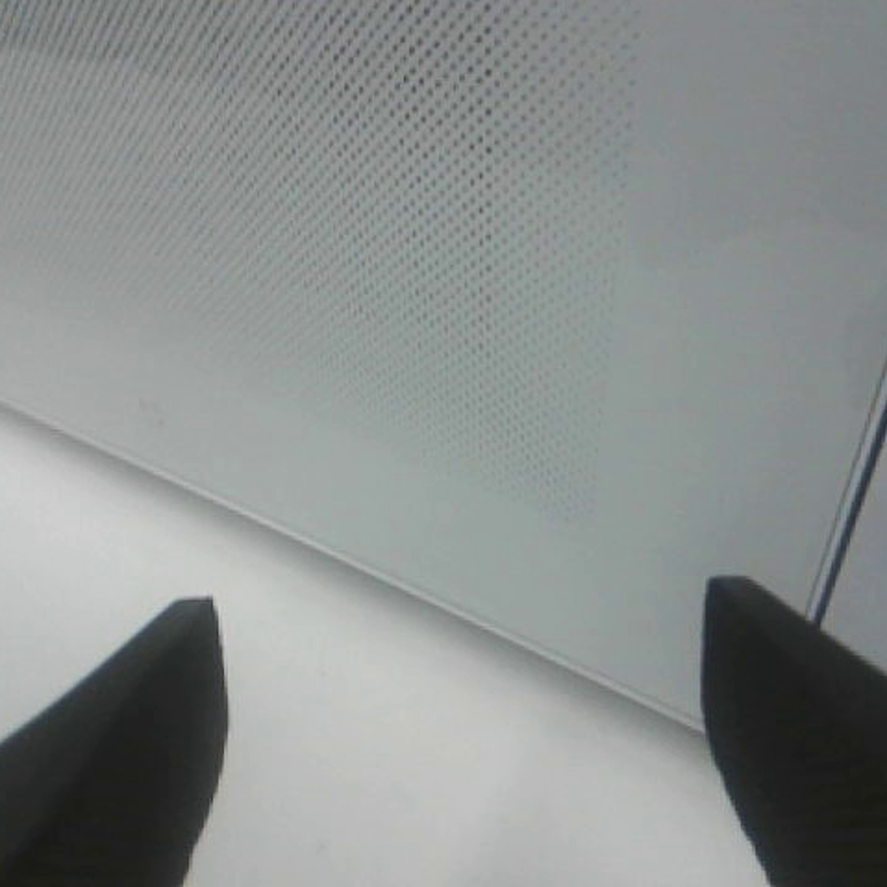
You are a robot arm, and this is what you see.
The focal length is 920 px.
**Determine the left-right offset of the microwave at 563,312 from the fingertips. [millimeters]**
Right 16 millimeters

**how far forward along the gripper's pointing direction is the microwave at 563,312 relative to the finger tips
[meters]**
0.059 meters

